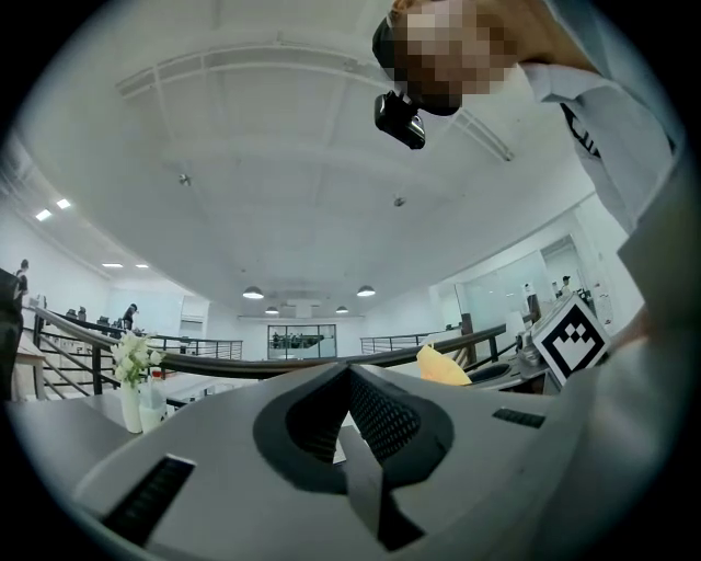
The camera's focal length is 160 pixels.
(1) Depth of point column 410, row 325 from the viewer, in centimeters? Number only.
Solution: 469.2
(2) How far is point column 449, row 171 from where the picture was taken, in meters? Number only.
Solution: 2.385
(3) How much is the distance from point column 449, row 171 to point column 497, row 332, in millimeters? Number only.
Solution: 2758
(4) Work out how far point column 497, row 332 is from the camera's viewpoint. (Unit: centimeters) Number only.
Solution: 108.3
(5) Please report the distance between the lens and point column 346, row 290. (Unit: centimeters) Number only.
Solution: 655.6
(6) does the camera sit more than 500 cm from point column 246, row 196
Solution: No
